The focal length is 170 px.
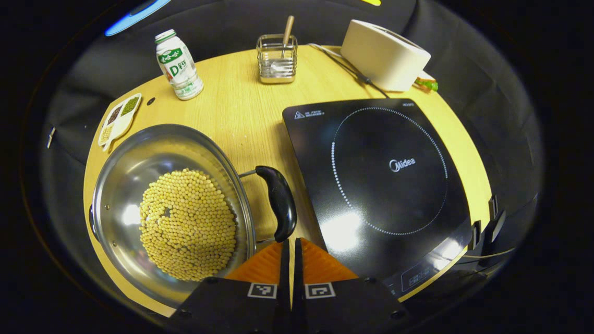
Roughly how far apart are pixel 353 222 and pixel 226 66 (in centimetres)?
46.7

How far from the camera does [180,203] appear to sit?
183 mm

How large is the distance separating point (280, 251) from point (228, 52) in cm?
65.4

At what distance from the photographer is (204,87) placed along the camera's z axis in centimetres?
29.6

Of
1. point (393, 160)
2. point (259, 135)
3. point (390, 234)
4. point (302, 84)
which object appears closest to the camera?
point (390, 234)

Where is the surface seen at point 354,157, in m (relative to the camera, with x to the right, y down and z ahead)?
(0.066, -0.012, 0.183)

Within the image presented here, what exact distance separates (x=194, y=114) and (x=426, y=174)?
404 millimetres

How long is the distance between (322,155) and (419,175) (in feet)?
0.447

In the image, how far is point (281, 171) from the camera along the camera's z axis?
226 millimetres

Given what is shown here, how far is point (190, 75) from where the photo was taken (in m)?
0.231

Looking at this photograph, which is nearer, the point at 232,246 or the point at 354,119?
the point at 232,246

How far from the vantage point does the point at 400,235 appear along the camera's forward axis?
0.490ft

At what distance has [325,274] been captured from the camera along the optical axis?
0.078 meters

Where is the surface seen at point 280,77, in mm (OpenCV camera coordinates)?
(-30, -196, 280)

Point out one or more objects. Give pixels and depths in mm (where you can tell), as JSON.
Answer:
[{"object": "steel pot", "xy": [114, 193]}, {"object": "small divided dish", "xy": [119, 119]}, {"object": "induction cooktop", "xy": [380, 182], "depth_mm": 173}, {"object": "drink bottle", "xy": [178, 65], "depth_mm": 189}, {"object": "spoon", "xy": [277, 65], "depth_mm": 262}, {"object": "white toaster", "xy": [386, 60], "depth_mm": 236}]

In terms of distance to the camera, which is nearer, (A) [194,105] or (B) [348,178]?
(B) [348,178]

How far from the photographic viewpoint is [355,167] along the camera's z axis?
0.179 metres

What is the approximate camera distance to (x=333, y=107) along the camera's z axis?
21.1 centimetres
